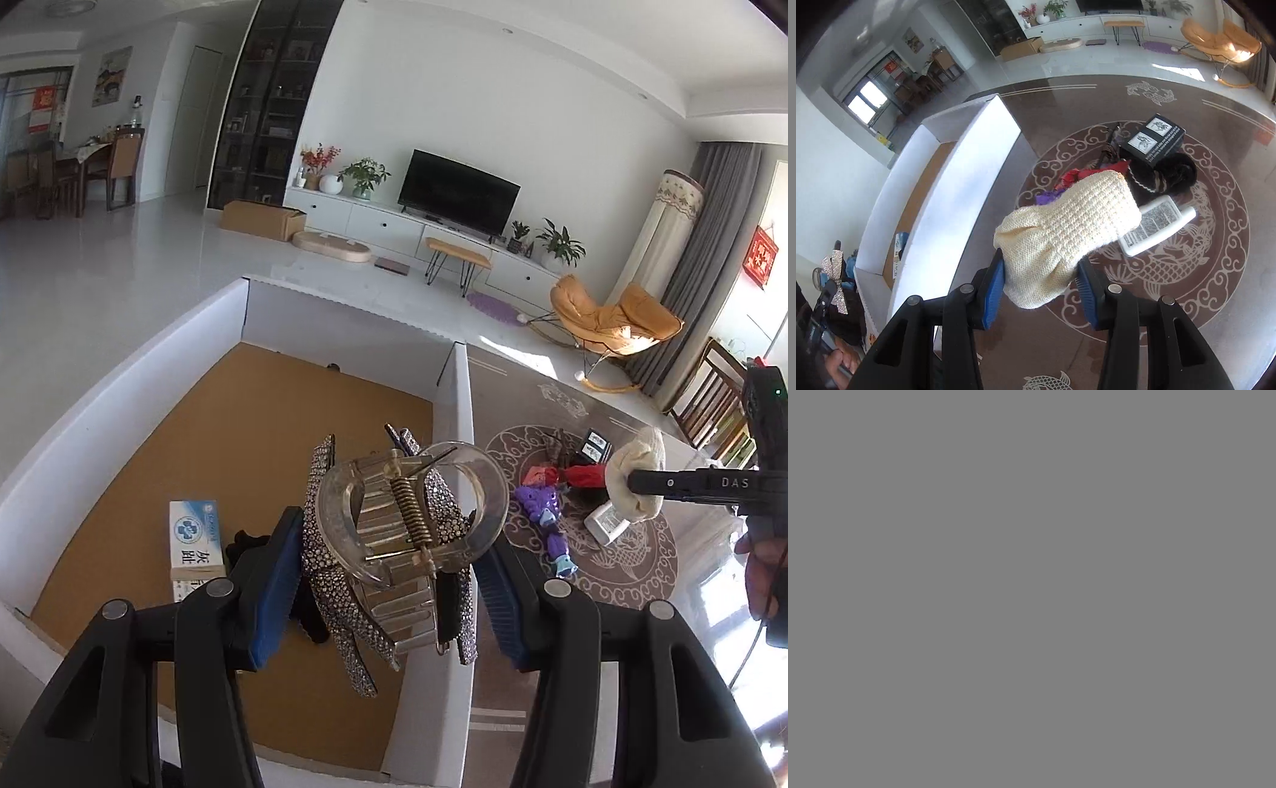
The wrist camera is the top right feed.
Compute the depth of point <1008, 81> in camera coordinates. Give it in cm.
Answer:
184.4 cm
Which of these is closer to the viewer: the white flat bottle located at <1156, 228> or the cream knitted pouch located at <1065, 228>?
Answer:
the cream knitted pouch
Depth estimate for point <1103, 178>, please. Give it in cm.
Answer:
10.8 cm
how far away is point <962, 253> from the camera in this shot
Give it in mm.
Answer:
287 mm
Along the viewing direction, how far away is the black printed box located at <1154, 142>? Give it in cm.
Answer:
20.4 cm
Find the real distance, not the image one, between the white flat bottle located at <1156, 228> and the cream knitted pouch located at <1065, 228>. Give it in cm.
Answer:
14.3 cm
